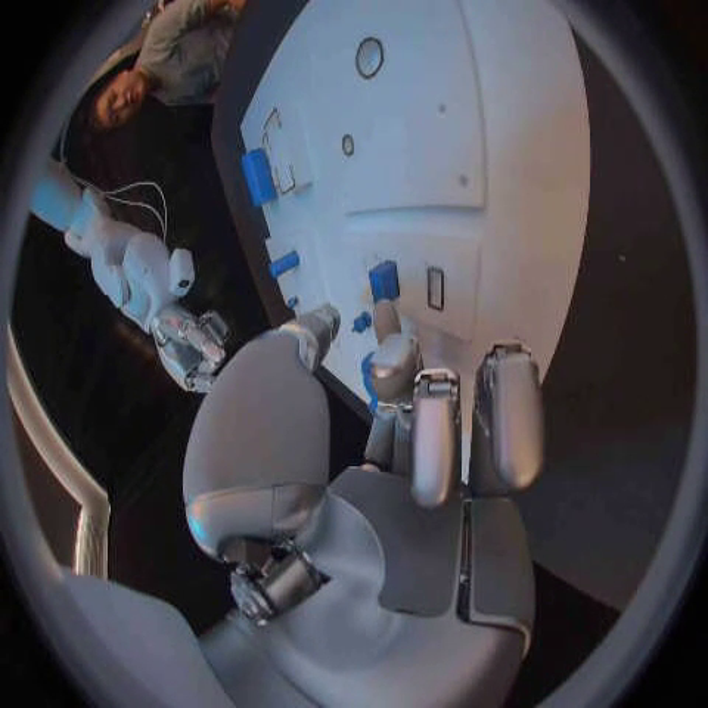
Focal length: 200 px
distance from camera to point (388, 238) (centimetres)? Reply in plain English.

From the lens, point (388, 238) is about 12.9 centimeters away.

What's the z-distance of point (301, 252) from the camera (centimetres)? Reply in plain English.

The range from the camera to point (301, 252) is 23.0 centimeters.

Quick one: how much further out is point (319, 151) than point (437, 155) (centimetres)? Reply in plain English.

The camera's distance to point (319, 151) is greater than its distance to point (437, 155) by 5.5 centimeters.

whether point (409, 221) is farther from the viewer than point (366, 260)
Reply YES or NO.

NO.

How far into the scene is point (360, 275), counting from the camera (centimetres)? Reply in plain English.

The camera sees point (360, 275) at a depth of 17.1 centimeters.

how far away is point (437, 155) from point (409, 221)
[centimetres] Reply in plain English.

Measured in 3D, the distance from point (409, 221) to point (437, 155) is 3.9 centimeters.

